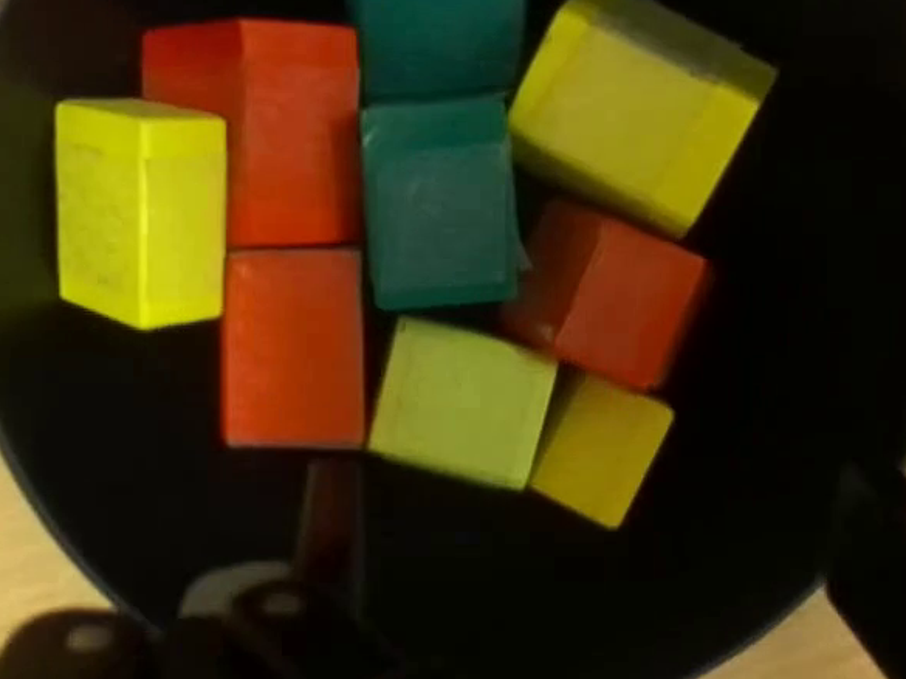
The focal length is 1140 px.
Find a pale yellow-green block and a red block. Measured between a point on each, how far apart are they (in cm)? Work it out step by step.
Pale yellow-green block: pixel (140, 151), depth ≈ 19.3 cm
Red block: pixel (264, 73), depth ≈ 20.3 cm
Offset in the image plane ≈ 2.6 cm
Depth offset = 20.3 − 19.3 = 1.0 cm
Distance = √(offset in the image plane² + depth offset²) = √(2.6² + 1.0²) = 2.8 cm
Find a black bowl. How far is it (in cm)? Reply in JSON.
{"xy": [573, 616], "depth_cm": 23.5}
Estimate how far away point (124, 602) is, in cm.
19.8
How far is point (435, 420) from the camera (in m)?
0.228
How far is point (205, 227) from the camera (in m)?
0.206
